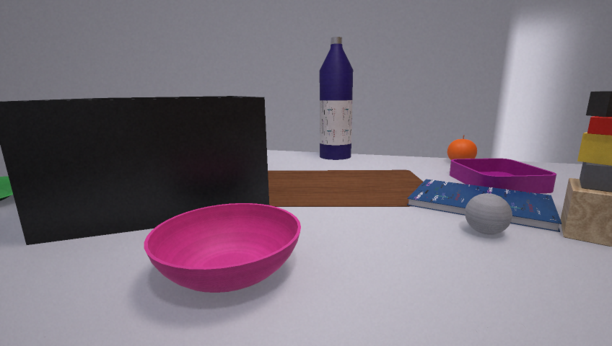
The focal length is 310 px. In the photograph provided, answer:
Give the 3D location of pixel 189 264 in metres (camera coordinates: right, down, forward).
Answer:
(-0.119, 0.094, 0.316)

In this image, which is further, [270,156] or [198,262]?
[270,156]

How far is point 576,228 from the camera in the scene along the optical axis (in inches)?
14.53

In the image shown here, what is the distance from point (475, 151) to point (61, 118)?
2.563 feet

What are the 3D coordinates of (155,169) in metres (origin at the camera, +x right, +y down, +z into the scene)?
(-0.195, -0.005, 0.403)

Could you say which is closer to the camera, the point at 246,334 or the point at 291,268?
the point at 246,334

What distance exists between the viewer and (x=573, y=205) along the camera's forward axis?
0.366 metres

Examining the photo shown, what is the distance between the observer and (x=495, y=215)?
1.191 ft

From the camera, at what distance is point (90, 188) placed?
1.262 ft

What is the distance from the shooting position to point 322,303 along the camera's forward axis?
0.265 metres

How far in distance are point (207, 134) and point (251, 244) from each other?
6.31 inches

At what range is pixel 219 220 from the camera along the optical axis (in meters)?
0.366

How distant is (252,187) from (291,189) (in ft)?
0.443

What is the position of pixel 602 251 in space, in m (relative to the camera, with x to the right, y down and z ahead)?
(0.329, 0.087, 0.344)

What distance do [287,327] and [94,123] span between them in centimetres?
32.5

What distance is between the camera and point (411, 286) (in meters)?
0.287

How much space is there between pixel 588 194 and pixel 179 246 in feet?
1.510

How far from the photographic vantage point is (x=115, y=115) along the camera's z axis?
1.230ft

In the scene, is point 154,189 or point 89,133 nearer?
point 89,133

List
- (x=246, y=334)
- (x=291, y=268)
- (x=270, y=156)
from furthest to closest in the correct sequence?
1. (x=270, y=156)
2. (x=291, y=268)
3. (x=246, y=334)

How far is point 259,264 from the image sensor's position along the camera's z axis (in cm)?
24.9

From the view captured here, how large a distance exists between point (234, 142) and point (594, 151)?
43.7cm

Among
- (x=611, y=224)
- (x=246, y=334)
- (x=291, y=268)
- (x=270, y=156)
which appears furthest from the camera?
(x=270, y=156)
